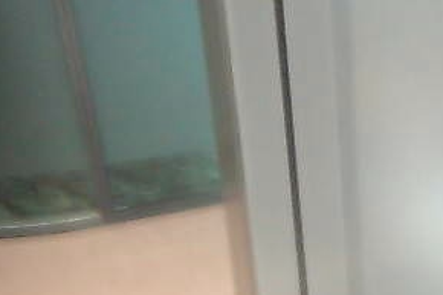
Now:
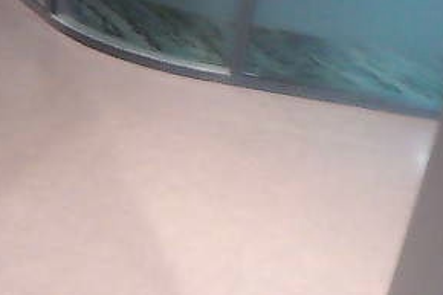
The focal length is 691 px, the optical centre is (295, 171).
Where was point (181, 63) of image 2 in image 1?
[50, 221]
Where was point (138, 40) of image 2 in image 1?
[0, 213]
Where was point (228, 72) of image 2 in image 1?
[99, 214]
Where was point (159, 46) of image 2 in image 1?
[24, 211]
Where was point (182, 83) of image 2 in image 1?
[57, 241]
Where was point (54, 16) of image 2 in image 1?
out of view
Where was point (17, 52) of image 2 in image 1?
out of view
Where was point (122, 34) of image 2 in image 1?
out of view
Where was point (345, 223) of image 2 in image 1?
out of view
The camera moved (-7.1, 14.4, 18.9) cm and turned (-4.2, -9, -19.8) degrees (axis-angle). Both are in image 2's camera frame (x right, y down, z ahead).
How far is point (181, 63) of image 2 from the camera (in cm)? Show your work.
In image 1: (50, 221)
Lens distortion: small
With the camera's turn undone = (50, 221) rotated by (4.2, 9, 19.8) degrees = (171, 106)
Shift in y = 106 − 63 = 43 px
Pixels from centre = 106 − 171 = -65 px
Depth = (focal length × move down − pixels from centre × move ahead) ÷ shift = (691 × 14.4 − (-65) × 18.9) ÷ 43 = (9950.4 − (-1228.5)) ÷ 43 = 11178.9 ÷ 43 = 260.0 cm
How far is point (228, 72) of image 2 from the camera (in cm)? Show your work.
In image 1: (99, 214)
Lens distortion: small
With the camera's turn undone = (99, 214) rotated by (4.2, 9, 19.8) degrees = (216, 115)
Shift in y = 115 − 72 = 43 px
Pixels from centre = 115 − 171 = -56 px
Depth = (focal length × move down − pixels from centre × move ahead) ÷ shift = (691 × 14.4 − (-56) × 18.9) ÷ 43 = (9950.4 − (-1058.4)) ÷ 43 = 11008.8 ÷ 43 = 256.0 cm
